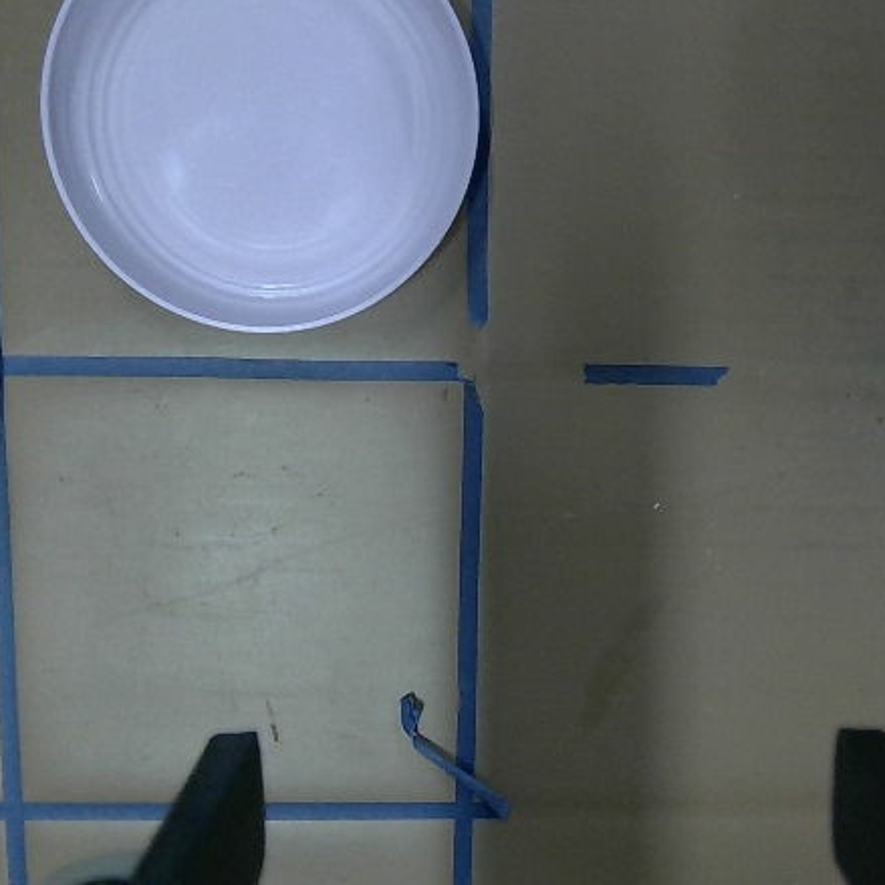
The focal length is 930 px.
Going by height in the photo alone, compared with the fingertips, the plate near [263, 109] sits higher.
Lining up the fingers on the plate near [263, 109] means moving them 11.8 centimetres left and 16.8 centimetres up.
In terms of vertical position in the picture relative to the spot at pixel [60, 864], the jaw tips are further up.
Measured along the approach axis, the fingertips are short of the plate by 30.8 centimetres.
